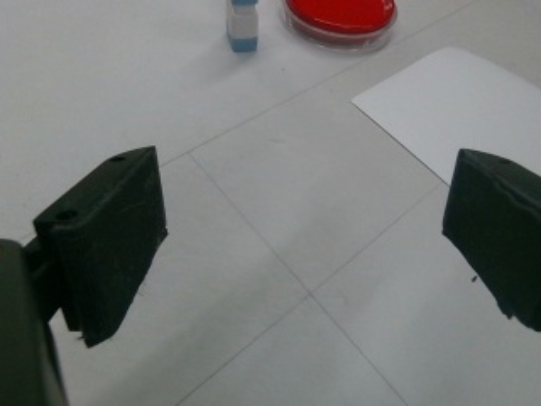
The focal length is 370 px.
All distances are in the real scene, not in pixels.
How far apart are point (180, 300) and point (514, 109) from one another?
8.61 inches

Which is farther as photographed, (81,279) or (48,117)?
(48,117)

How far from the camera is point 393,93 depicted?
0.218m

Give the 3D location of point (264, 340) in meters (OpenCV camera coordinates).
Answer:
(-0.002, 0.053, 0.140)

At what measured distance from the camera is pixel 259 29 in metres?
0.242

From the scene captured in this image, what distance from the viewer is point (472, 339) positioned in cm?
14.7

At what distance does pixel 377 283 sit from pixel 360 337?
0.025 m

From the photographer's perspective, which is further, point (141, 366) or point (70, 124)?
point (70, 124)

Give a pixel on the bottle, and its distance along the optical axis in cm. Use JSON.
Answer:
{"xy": [240, 26], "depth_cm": 21.5}

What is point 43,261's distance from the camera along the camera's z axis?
0.071m

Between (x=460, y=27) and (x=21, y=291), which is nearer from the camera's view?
(x=21, y=291)

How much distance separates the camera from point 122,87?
0.667 feet

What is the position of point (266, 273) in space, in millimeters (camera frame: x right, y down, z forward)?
(-2, 29, 154)

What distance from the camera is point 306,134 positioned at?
19.7 centimetres

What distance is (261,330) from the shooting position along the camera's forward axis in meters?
0.142

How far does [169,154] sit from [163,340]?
0.088 metres

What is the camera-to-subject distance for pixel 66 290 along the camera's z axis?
72 mm

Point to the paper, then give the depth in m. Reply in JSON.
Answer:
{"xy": [499, 110], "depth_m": 0.216}

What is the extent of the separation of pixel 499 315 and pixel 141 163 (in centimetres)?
15.5
